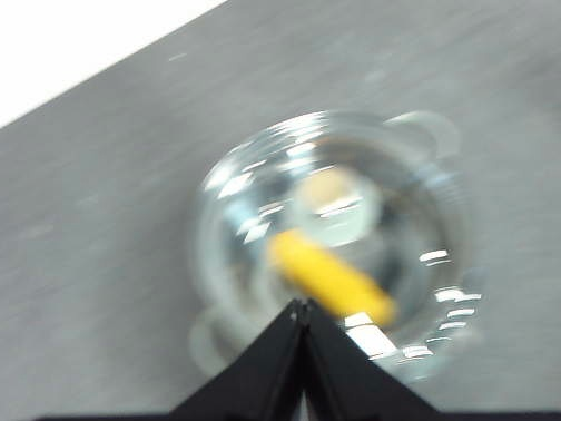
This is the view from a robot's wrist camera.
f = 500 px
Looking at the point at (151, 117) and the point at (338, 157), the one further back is the point at (151, 117).
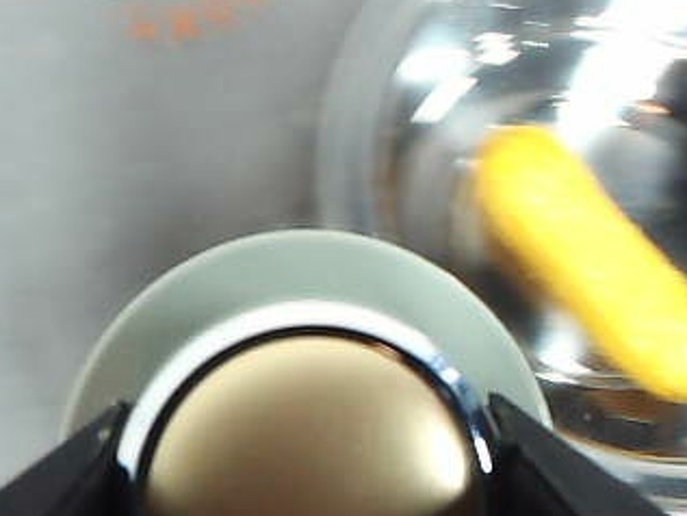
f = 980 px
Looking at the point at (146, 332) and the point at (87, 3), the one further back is the point at (87, 3).
